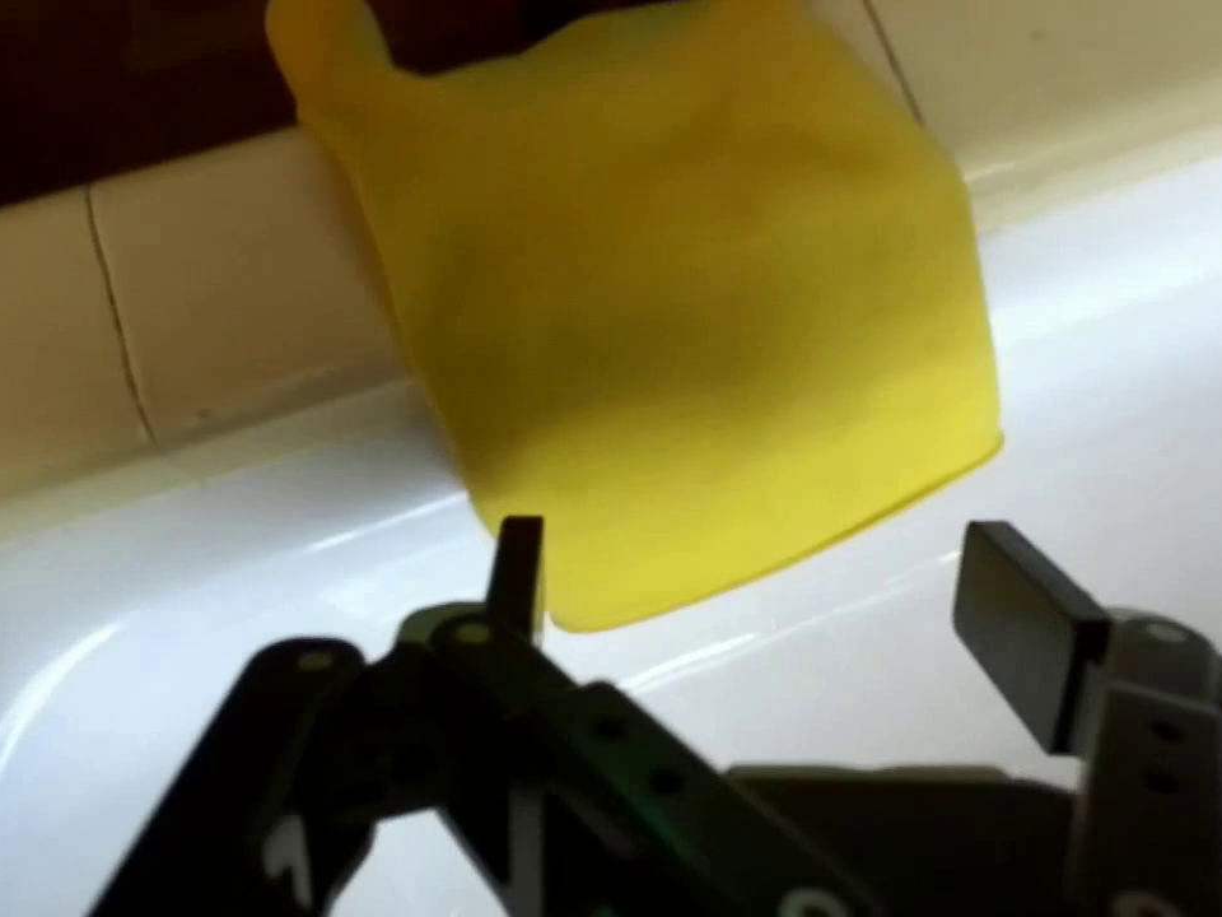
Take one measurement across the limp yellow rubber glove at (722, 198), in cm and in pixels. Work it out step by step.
Actual size ≈ 10.5 cm
Endpoints: (400, 339), (909, 117)
Apparent size = √((909 - 400)² + (339 - 117)²) = 555 px
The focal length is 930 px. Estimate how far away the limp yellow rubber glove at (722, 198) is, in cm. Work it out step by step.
Depth = focal length · actual size / apparent size = 930 · 10.5 / 555 = 17.6 cm
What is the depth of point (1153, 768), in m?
0.088
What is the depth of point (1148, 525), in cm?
36.0
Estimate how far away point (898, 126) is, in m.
0.177
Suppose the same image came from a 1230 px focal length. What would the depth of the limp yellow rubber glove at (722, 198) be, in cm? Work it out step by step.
Depth = focal length · actual size / apparent size = 1230 · 10.5 / 555 = 23.3 cm
